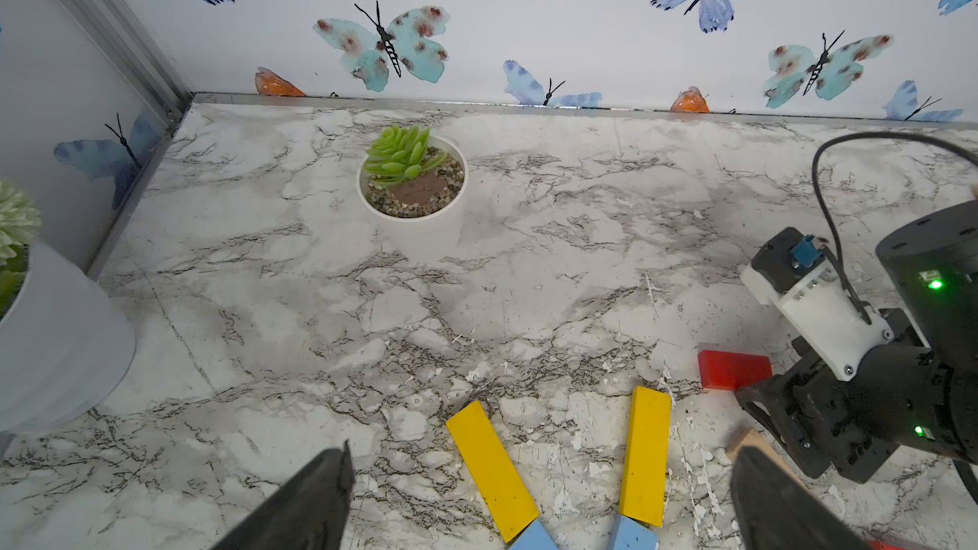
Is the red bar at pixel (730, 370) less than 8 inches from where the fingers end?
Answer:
no
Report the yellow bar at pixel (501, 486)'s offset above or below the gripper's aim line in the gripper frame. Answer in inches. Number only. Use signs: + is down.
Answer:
7.9
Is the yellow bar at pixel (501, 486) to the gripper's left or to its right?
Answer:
left
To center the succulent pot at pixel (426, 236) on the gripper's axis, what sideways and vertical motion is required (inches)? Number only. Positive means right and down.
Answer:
-3.6, 2.7
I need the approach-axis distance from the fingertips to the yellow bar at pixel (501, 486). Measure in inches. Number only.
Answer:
4.9
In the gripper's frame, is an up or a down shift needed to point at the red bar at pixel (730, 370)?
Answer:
down
